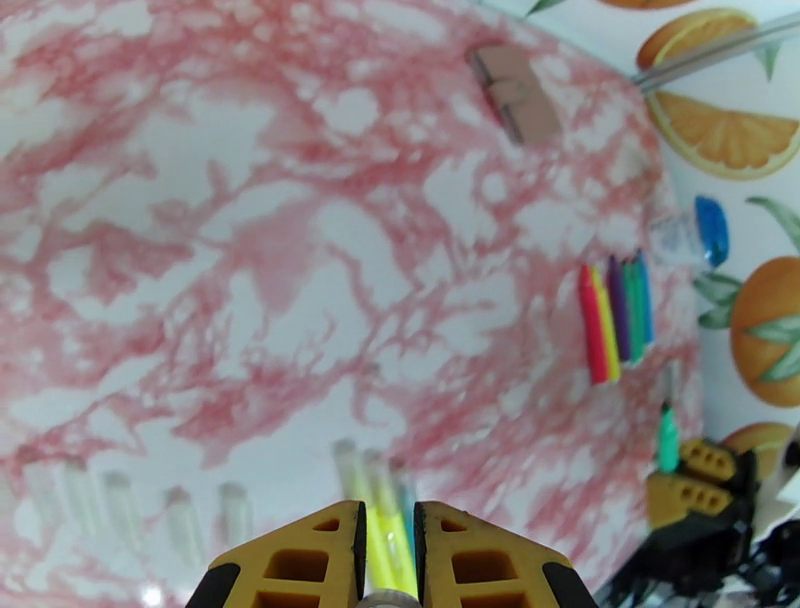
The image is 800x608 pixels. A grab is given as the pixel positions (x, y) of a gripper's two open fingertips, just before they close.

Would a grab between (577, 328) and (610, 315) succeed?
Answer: Yes

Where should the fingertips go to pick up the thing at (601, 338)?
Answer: [[577, 346], [612, 318]]

